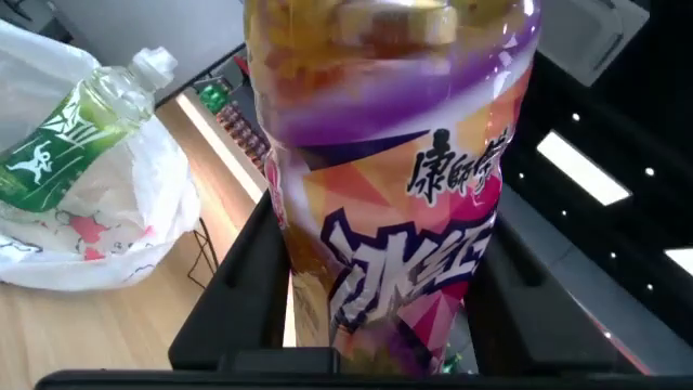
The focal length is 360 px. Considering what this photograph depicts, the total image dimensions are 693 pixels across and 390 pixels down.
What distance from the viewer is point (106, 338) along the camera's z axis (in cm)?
36.7

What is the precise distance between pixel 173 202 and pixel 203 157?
304 millimetres

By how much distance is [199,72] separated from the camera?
0.681 metres

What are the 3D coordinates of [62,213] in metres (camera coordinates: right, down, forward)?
(-0.348, 0.020, 0.439)

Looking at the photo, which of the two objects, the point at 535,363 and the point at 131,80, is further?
the point at 131,80

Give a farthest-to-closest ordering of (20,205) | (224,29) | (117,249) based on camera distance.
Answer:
(224,29) > (117,249) > (20,205)

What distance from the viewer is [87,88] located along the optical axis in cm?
36.0

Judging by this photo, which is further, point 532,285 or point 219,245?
point 219,245

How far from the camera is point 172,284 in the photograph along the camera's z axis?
53.3 centimetres

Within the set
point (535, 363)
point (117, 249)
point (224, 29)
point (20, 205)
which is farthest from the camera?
point (224, 29)

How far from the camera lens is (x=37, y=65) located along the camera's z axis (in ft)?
1.341

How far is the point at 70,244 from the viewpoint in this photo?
0.418 metres

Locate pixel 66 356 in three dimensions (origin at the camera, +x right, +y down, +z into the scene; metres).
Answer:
(-0.248, 0.143, 0.318)

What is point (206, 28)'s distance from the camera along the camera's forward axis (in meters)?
0.694

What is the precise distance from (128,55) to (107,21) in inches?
3.29

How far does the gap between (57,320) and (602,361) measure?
1.406 ft

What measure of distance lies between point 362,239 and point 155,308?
479 mm

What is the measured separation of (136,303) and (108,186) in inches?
6.58

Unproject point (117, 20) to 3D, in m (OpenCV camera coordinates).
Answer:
(-0.435, -0.344, 0.680)

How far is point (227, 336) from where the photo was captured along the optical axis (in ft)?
0.230

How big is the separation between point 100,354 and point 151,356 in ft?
0.193

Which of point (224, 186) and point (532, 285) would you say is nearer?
point (532, 285)

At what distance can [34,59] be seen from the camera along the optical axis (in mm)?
398
